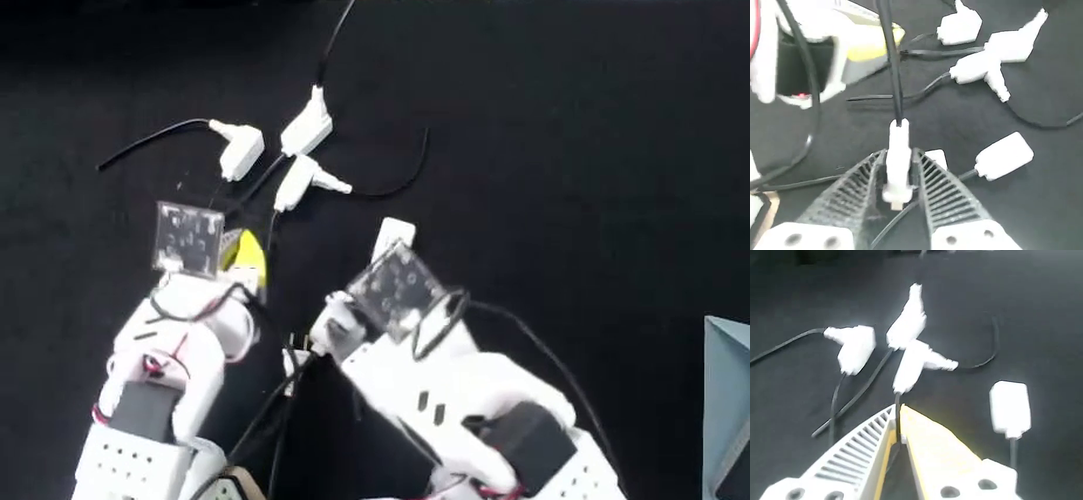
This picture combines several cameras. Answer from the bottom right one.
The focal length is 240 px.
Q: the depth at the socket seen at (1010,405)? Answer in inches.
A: 9.1in
